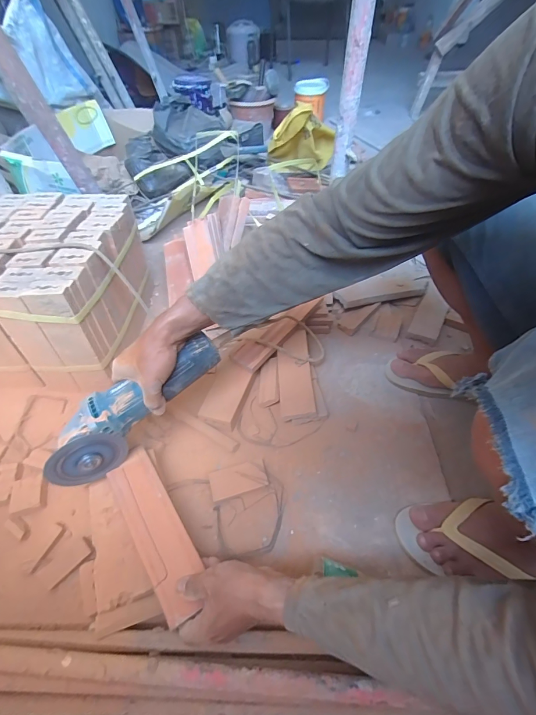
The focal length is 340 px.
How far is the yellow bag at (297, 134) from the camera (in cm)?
110.5
